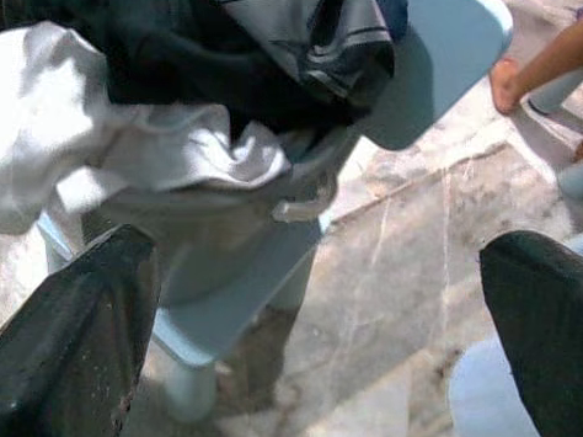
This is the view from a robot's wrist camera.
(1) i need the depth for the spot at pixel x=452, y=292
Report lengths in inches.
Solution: 41.3 inches
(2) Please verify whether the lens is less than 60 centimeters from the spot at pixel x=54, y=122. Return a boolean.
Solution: true
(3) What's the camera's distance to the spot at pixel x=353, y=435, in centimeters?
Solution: 87.6 centimeters
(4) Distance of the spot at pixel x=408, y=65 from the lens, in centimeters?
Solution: 48.7 centimeters
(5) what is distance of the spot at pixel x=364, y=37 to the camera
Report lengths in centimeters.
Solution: 30.4 centimeters
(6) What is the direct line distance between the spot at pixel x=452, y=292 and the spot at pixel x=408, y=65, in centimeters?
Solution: 67.8 centimeters
